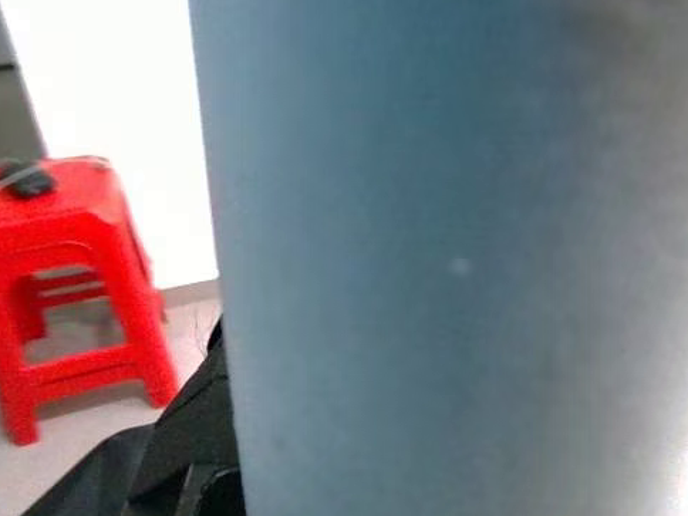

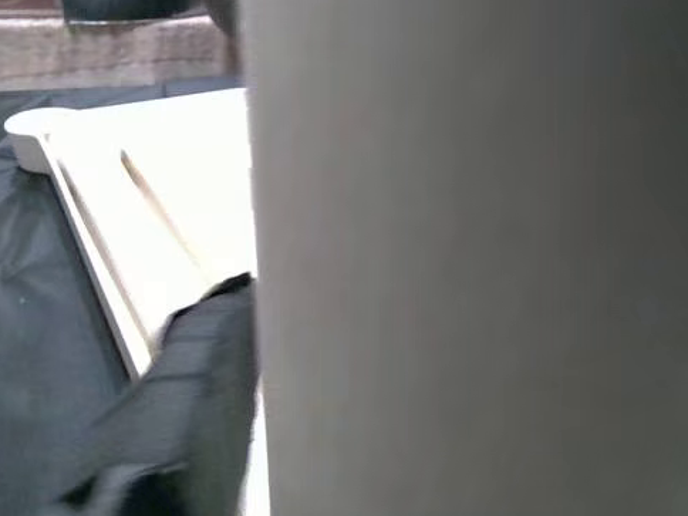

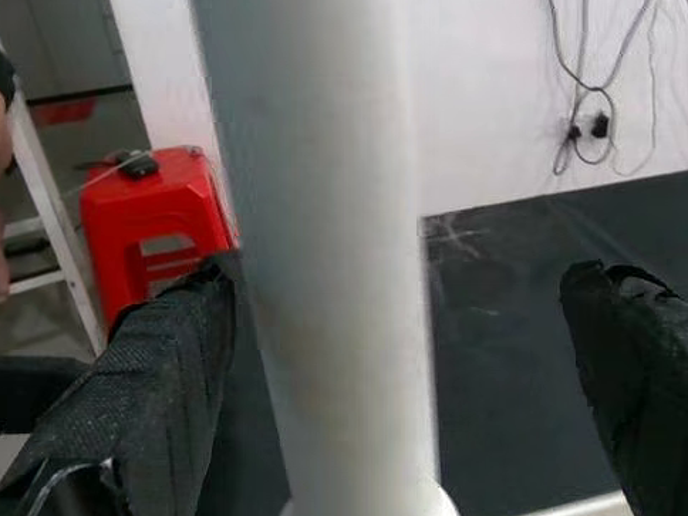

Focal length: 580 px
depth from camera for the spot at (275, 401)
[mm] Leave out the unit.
116

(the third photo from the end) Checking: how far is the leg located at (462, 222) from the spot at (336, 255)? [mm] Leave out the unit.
11

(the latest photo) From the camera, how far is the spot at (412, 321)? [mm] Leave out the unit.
105

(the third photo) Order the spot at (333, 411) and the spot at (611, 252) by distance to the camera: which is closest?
spot at (333, 411)

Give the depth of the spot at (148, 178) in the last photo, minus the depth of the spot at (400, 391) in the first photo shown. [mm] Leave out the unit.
1005

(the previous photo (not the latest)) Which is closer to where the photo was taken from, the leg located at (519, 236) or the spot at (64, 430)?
leg located at (519, 236)

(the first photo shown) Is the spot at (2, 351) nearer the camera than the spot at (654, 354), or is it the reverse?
spot at (654, 354)

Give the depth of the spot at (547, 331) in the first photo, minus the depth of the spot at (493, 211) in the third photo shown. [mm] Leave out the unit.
-446

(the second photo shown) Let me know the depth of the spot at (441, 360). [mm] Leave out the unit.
53

